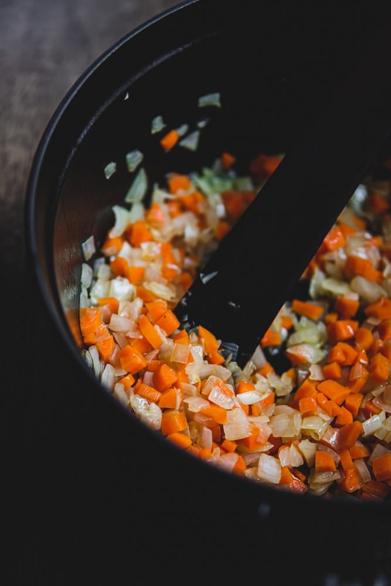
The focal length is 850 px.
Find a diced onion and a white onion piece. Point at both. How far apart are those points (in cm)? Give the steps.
Diced onion: at (138, 187), depth ≈ 34.7 cm
White onion piece: at (367, 289), depth ≈ 34.1 cm
Gap in the image plane ≈ 10.1 cm
Depth gap = 34.7 - 34.1 = 0.6 cm
Distance = √(gap in the image plane² + depth gap²) = √(10.1² + 0.6²) = 10.1 cm
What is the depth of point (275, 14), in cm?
31.7
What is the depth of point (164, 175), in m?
0.36
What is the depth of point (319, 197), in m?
0.29
